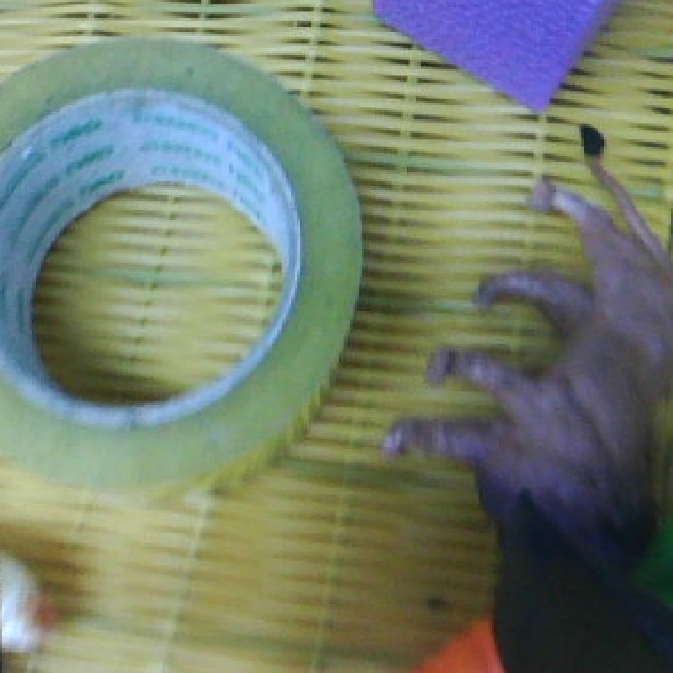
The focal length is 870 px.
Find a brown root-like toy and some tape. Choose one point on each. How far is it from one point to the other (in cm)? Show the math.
Brown root-like toy: pixel (585, 377), depth: about 21.4 cm
Tape: pixel (334, 290), depth: about 20.3 cm
Difference in the image plane: about 6.5 cm
Depth difference = 21.4 - 20.3 = 1.1 cm
Total distance = sqrt(difference in the image plane^2 + depth difference^2) = sqrt(6.5^2 + 1.1^2) = 6.6 cm
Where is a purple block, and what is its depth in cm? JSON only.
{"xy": [506, 4], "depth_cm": 22.3}
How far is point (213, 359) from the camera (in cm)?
25.4
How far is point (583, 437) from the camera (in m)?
0.209
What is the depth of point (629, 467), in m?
0.207
